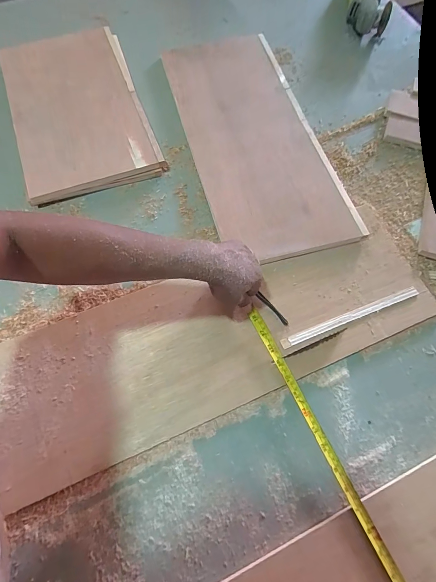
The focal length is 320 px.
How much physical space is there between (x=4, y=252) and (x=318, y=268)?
0.468m

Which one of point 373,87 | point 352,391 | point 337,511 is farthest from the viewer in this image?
point 373,87

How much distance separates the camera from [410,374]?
0.528 m

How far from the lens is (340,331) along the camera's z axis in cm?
52.9

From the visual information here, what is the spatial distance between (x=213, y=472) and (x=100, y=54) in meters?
0.840

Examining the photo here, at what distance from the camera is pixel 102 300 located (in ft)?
1.711

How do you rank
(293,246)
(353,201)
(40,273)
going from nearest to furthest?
(40,273) → (293,246) → (353,201)

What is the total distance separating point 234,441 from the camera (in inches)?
18.40

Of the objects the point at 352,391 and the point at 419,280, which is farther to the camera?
the point at 419,280

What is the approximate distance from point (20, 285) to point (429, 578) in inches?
27.97

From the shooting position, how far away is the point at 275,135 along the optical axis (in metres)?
0.656

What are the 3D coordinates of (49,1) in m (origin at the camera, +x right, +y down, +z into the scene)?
(-0.450, -0.767, 0.809)

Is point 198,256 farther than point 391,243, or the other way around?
point 391,243

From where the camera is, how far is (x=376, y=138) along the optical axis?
0.712 meters

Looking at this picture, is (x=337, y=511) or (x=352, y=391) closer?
(x=337, y=511)

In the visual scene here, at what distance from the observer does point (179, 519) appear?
427 millimetres

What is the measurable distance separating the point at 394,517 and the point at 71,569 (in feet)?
1.373

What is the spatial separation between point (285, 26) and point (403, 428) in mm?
1022

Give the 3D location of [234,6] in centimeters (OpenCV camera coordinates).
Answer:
(4.4, -79.8, 88.7)

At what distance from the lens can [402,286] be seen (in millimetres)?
570

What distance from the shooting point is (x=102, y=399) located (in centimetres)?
46.4

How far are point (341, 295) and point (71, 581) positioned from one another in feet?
1.805

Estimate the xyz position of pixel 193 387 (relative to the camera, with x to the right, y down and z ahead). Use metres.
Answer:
(-0.039, 0.143, 0.481)
